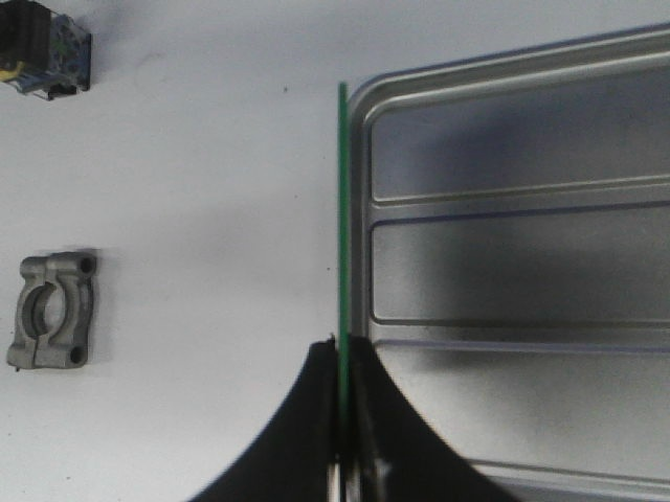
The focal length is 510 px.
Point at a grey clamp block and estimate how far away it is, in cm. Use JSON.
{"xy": [50, 311], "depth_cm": 25.2}
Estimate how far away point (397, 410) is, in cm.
8.3
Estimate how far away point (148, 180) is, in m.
0.246
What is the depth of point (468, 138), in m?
0.190
